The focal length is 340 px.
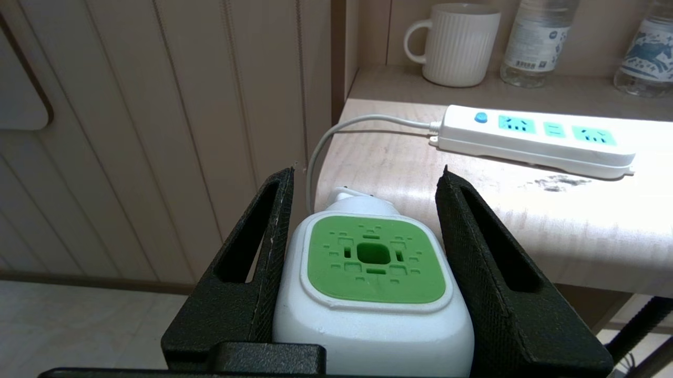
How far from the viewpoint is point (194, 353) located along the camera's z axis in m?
0.064

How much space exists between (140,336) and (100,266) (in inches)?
10.06

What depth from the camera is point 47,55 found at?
0.640m

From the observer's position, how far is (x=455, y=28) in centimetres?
43.2

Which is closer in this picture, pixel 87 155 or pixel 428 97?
pixel 428 97

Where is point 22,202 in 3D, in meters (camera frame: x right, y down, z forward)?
(-0.830, 0.025, 0.887)

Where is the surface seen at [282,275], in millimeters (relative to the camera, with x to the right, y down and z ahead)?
(-15, 22, 91)

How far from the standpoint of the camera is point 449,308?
0.081 meters

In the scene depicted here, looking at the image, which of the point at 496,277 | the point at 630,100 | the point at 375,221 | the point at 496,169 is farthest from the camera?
the point at 630,100

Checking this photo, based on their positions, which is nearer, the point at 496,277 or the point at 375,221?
the point at 496,277

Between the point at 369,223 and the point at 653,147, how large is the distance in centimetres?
40.7

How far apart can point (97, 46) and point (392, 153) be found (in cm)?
61.4

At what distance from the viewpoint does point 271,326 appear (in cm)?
8.0

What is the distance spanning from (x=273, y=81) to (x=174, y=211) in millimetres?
439

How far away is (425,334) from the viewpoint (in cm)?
7.5

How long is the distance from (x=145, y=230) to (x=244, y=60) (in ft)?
1.836

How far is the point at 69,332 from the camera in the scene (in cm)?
95.9

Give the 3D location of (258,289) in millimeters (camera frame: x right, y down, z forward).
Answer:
(-18, 22, 78)

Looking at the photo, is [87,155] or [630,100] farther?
[87,155]

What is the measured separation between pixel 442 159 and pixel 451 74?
195 millimetres

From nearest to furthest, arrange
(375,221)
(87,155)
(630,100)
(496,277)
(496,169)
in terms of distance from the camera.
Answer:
(496,277) < (375,221) < (496,169) < (630,100) < (87,155)

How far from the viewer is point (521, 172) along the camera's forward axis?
1.023 ft

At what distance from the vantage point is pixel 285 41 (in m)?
0.576
